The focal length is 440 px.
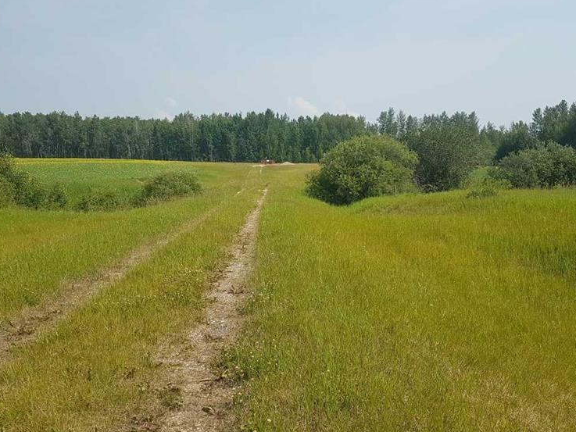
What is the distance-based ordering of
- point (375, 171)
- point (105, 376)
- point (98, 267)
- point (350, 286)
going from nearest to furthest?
1. point (105, 376)
2. point (350, 286)
3. point (98, 267)
4. point (375, 171)

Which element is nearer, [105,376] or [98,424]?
[98,424]

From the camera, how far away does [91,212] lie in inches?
1297

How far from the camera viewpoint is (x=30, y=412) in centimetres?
462

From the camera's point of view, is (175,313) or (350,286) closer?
(175,313)

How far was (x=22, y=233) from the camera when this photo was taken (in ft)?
67.2

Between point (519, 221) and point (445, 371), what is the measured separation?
34.6 feet

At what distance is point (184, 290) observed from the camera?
29.7 ft

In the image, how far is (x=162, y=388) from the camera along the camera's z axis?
5251 mm

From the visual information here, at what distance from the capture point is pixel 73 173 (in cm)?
6956

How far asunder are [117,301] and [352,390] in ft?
17.2

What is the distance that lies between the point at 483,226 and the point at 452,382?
1096 centimetres

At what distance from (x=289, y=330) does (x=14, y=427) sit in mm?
3600

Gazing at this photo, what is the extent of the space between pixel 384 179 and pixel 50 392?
1458 inches

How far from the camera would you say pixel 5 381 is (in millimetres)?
5490

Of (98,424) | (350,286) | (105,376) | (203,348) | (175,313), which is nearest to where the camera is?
(98,424)

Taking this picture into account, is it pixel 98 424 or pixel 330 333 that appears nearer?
pixel 98 424

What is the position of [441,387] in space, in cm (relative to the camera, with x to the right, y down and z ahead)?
(181, 203, 513)

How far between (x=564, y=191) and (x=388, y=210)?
10281mm

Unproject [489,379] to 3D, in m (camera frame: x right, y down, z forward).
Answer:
(2.63, 2.13, 5.65)

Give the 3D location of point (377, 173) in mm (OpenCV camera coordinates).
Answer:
(8189, -3887, 39928)

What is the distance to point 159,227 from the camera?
1861 cm

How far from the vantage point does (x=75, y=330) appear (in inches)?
279
